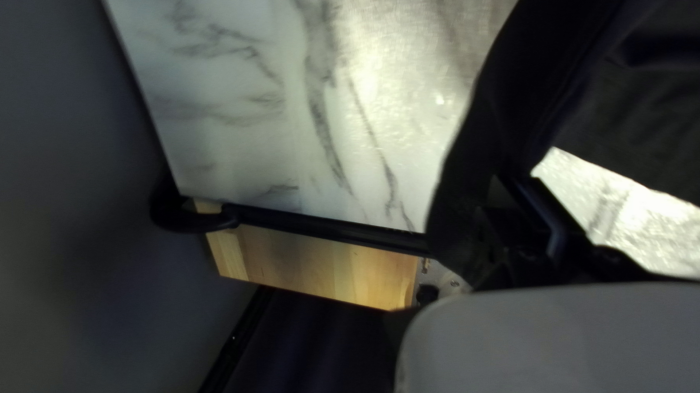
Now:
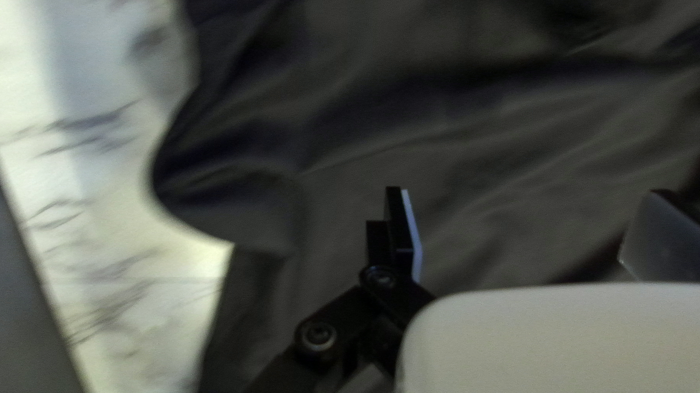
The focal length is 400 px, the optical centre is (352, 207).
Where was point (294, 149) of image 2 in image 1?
out of view
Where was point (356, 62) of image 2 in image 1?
out of view
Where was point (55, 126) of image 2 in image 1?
out of view
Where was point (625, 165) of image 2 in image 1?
out of view
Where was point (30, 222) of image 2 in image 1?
out of view
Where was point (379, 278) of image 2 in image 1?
on the gripper
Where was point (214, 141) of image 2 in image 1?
out of view
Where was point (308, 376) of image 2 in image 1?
on the gripper
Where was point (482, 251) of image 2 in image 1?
out of view
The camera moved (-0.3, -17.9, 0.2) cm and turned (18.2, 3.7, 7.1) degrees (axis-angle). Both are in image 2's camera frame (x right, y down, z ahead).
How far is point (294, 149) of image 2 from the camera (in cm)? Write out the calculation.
In image 1: out of view, so can't triangulate
Depth by eye ~ 26.1 cm
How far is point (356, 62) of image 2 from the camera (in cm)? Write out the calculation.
In image 1: out of view, so can't triangulate
Depth by eye ~ 23.6 cm
